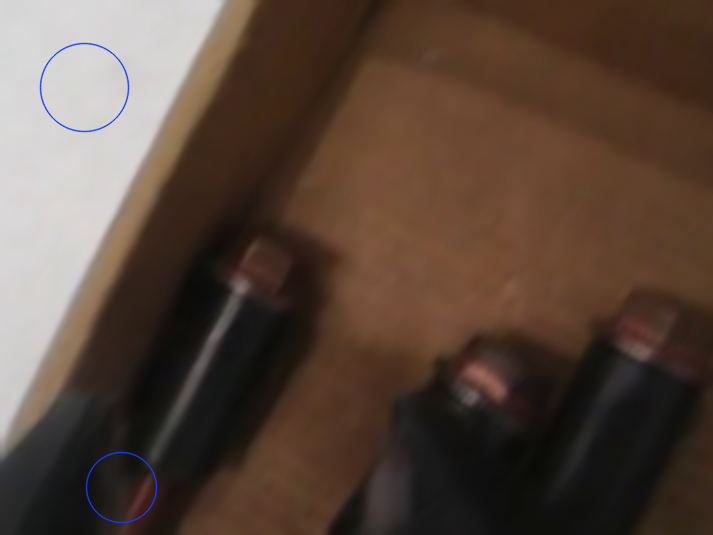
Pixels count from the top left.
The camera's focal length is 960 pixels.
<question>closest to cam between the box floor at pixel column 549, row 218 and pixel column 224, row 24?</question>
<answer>pixel column 224, row 24</answer>
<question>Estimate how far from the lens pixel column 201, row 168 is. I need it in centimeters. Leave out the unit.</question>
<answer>16.6</answer>
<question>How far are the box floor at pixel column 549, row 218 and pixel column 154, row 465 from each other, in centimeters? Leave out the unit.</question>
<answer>8.6</answer>
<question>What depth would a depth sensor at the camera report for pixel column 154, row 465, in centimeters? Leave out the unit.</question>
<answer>17.6</answer>
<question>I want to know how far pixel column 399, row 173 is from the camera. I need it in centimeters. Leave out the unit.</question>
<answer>18.7</answer>
